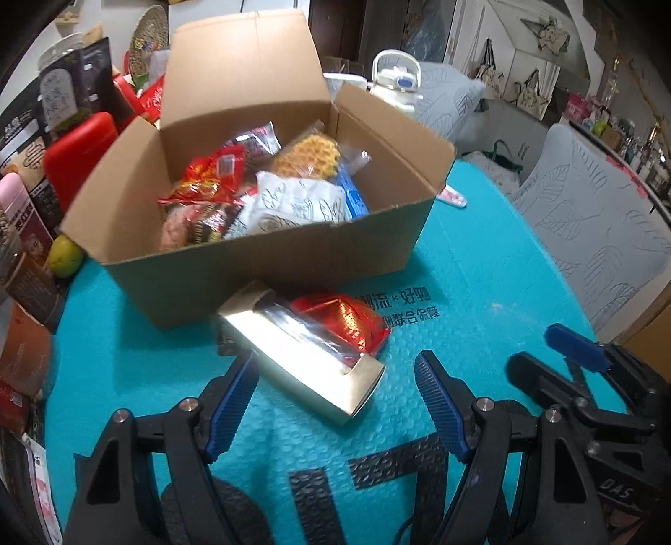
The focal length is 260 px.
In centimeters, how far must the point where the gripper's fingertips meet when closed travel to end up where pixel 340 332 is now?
3.3

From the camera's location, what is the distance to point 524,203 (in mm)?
494

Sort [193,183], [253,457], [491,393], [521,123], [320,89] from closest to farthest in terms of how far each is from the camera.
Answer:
[253,457] → [491,393] → [193,183] → [320,89] → [521,123]

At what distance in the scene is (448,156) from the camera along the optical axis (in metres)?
0.16

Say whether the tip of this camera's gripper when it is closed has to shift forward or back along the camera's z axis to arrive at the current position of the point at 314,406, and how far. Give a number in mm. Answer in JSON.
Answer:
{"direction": "forward", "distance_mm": 23}

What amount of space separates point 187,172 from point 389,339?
0.958ft

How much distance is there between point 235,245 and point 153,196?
17.6 cm

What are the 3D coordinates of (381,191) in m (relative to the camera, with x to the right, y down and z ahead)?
(0.048, -0.094, 0.248)

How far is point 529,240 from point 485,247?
0.10 metres

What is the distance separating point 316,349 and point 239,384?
5.7cm

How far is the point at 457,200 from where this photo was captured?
31.5 cm

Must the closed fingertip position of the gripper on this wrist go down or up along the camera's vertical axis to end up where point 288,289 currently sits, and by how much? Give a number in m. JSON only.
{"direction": "up", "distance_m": 0.030}

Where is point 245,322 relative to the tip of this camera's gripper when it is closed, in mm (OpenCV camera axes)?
(-52, -12, 14)

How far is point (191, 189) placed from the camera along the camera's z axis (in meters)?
0.23

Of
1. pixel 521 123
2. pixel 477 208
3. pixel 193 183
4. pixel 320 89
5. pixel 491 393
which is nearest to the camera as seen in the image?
pixel 491 393

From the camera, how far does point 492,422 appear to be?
0.06m

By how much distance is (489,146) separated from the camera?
1650 millimetres

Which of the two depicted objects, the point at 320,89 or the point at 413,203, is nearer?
the point at 413,203

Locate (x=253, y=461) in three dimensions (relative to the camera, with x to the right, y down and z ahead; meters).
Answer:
(-0.052, 0.115, 0.131)

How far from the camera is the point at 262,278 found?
166mm

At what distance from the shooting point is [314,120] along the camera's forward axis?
0.30m

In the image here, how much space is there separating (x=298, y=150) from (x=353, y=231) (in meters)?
0.17

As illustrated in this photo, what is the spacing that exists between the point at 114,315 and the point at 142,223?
9.2 cm

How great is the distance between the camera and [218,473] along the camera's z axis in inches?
4.79

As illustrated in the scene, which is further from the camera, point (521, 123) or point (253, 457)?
point (521, 123)

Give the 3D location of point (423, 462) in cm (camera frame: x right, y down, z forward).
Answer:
(6.1, 12.2, 13.8)
